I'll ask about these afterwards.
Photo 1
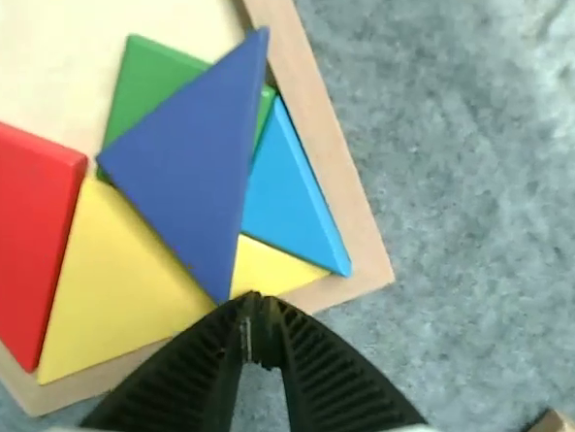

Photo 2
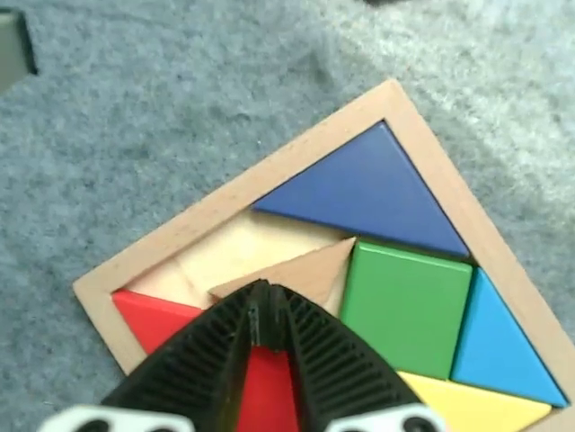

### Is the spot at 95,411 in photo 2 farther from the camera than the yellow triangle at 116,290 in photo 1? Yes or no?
no

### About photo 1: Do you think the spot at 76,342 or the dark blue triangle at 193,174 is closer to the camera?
the dark blue triangle at 193,174

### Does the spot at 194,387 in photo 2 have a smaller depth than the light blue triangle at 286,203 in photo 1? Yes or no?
yes

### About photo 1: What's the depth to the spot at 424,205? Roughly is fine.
12 centimeters

